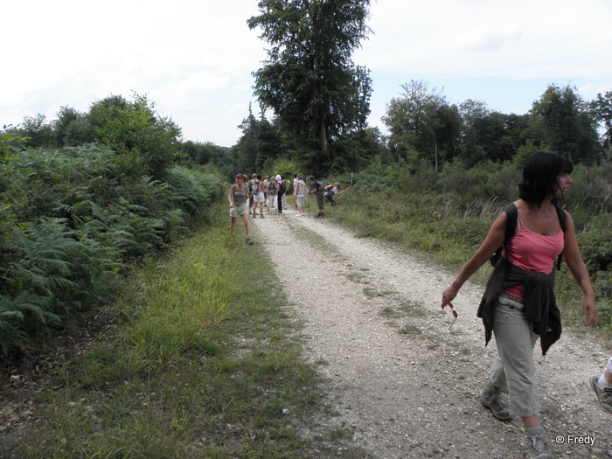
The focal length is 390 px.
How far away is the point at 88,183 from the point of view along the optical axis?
8766 mm

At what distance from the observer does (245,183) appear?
36.7 ft

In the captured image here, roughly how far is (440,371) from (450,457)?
49.4 inches

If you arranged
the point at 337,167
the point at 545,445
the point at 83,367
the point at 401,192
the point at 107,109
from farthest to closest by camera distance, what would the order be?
the point at 337,167 → the point at 401,192 → the point at 107,109 → the point at 83,367 → the point at 545,445

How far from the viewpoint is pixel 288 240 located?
11.4 meters

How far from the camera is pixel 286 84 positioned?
30.2 metres

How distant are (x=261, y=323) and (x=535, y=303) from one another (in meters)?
3.37

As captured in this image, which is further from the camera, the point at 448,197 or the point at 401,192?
the point at 401,192

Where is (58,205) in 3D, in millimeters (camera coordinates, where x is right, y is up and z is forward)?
(-4841, 461, 7574)

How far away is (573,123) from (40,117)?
72.6m

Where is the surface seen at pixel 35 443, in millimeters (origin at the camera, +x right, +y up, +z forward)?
(-1879, -1488, 2693)

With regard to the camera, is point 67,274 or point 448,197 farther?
point 448,197

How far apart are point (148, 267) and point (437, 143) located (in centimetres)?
6706

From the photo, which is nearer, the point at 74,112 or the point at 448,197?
the point at 448,197

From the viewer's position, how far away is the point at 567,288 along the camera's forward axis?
6680mm

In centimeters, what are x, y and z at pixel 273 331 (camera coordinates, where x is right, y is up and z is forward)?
(-41, -127, 482)

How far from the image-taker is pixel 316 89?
1190 inches

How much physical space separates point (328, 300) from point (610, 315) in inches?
154

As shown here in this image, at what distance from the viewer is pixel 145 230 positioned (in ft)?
27.8

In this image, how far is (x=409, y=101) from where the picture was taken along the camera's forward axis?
2197 inches

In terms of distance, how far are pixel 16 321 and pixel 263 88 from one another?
2989 centimetres

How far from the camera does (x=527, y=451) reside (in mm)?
2721

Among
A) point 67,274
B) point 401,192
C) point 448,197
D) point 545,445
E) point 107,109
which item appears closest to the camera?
point 545,445
